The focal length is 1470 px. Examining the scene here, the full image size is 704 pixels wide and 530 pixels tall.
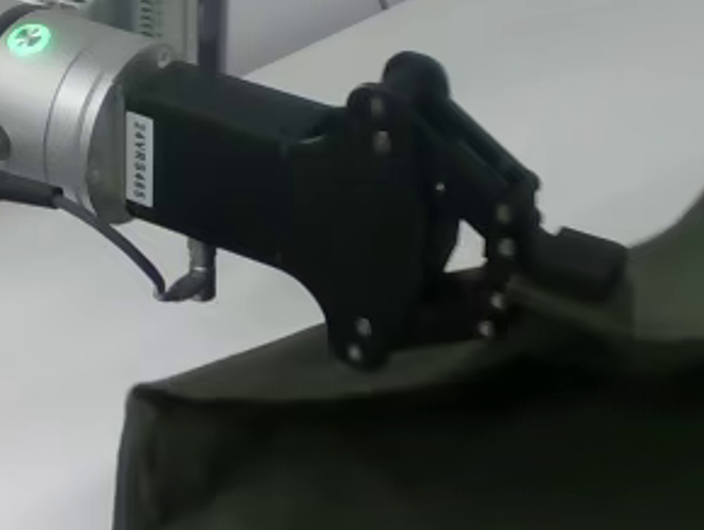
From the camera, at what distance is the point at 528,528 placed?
44.7cm

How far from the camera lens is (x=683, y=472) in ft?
1.463

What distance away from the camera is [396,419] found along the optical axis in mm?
509

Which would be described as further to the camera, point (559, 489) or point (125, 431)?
point (125, 431)

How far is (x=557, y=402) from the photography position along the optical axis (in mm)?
490

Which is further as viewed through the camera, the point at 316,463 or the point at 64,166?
the point at 316,463

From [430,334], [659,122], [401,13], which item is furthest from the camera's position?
[401,13]

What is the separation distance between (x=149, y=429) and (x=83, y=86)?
16.1cm

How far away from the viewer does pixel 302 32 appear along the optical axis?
0.849 m

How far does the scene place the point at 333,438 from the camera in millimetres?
511

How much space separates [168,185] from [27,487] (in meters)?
0.184

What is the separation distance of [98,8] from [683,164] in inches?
10.09

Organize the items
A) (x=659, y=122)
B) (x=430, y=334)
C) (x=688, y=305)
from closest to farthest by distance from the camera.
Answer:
1. (x=430, y=334)
2. (x=688, y=305)
3. (x=659, y=122)

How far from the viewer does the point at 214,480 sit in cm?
51.7

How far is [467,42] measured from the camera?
2.512 ft

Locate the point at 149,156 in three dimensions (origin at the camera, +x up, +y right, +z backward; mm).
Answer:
(31, -59, -422)

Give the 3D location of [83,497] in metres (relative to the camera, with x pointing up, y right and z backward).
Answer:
(-0.085, -0.099, -0.541)

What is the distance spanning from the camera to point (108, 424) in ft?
1.886

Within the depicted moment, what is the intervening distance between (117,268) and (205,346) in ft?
0.330

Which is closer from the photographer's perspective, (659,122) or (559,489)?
(559,489)

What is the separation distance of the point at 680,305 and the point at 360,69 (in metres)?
0.323

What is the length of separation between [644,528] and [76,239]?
0.374 metres

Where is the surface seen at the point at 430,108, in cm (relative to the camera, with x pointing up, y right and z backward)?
(4.1, 2.1, -38.9)
